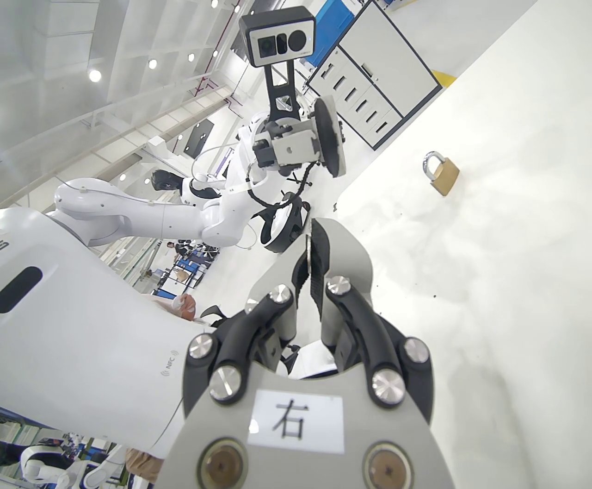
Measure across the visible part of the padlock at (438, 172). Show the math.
Physical size ≈ 4.0 cm
Edge pixels: (430, 181), (450, 160)
Apparent size = sqrt((450 - 430)^2 + (181 - 160)^2) = 29 px
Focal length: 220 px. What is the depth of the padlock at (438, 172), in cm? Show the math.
Distance from the camera = focal length * physical size / apparent size = 220 * 4.0 / 29 = 30.3 cm
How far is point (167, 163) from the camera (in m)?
4.400
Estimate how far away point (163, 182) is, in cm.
155.7
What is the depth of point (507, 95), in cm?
31.2
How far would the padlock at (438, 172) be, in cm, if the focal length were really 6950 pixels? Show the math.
Distance from the camera = focal length * physical size / apparent size = 6950 * 4.0 / 29 = 958.6 cm
